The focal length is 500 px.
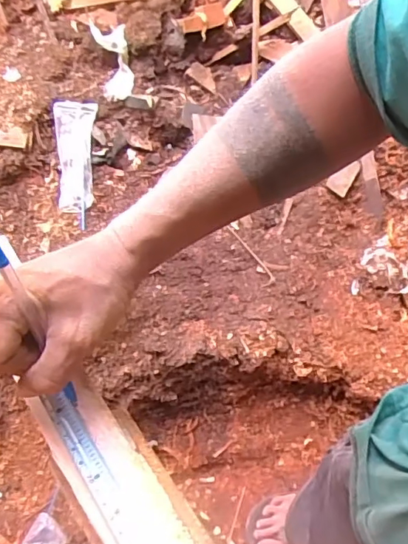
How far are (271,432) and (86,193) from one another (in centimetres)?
67.2

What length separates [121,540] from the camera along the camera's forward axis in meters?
0.319

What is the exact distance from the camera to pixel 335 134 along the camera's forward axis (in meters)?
0.337

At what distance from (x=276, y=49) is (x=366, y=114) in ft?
3.186

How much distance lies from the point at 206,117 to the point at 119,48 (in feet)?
0.897

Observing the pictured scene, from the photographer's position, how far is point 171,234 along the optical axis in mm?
339

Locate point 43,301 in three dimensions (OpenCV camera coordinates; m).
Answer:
(-0.097, 0.018, 0.301)

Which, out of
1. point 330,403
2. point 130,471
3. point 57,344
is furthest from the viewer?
point 330,403

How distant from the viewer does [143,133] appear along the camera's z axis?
1.154m

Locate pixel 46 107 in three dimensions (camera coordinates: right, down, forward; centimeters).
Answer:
(-35.3, -36.9, 111.4)

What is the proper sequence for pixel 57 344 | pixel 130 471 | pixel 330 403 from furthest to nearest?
pixel 330 403
pixel 130 471
pixel 57 344

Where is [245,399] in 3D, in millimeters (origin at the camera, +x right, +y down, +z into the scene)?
(92, 283, 1128)

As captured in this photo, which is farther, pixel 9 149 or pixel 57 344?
pixel 9 149

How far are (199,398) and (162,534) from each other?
31.24 inches

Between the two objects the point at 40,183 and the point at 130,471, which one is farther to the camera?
the point at 40,183

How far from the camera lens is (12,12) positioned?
1.248 metres

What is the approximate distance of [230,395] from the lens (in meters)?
1.115

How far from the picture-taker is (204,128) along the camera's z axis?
1142 millimetres

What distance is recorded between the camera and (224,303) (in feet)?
3.478

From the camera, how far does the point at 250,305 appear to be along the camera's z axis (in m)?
1.048

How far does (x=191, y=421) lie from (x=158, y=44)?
874 millimetres

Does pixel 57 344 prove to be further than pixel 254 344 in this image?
No

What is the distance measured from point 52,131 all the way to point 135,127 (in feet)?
0.611
